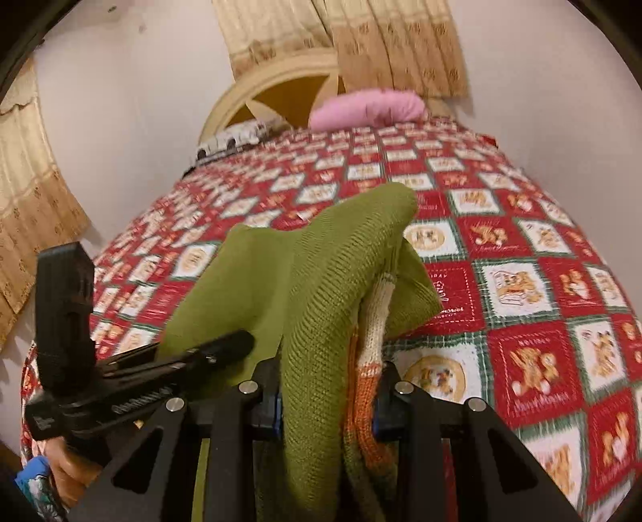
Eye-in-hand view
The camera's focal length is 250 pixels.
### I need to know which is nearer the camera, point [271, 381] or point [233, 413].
Point [233, 413]

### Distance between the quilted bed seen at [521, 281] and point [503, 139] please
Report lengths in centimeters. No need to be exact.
171 cm

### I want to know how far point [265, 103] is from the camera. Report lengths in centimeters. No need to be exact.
132 cm

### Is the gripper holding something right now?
Yes, it has a green knit item between its jaws.

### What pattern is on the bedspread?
Patchwork-style squares with teddy bears

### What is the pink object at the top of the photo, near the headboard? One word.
Pillow

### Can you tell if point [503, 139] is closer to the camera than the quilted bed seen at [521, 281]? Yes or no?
No

